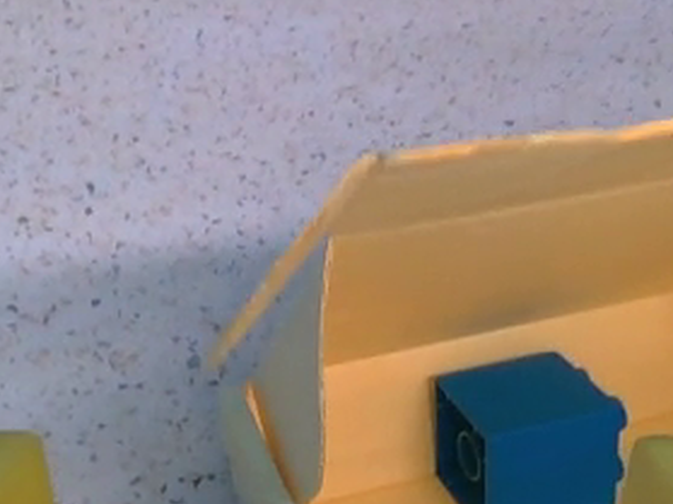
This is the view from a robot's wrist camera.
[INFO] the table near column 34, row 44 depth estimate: 0.389 meters
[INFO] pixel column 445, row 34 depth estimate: 0.426 meters
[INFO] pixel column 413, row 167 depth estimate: 0.134 meters
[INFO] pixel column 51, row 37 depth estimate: 0.394 meters
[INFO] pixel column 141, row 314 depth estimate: 0.303 meters
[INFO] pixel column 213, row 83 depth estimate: 0.384 meters
